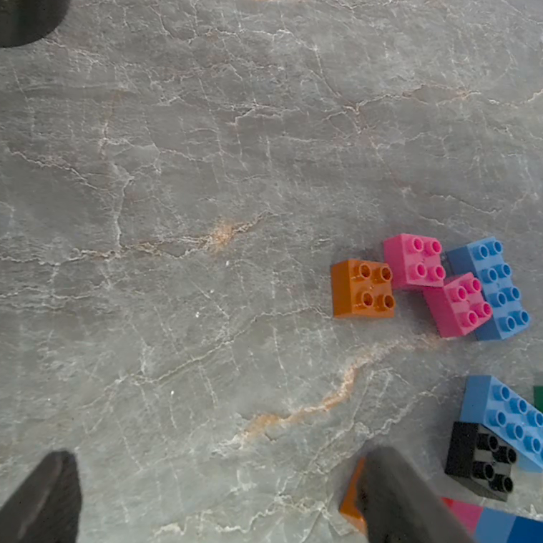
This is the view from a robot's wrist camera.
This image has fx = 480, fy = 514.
**Set the gripper width for the brick at <458, 306>: how wide is it? No need to be exact. Tell me briefly.**
The brick at <458, 306> measures 4 centimetres across.

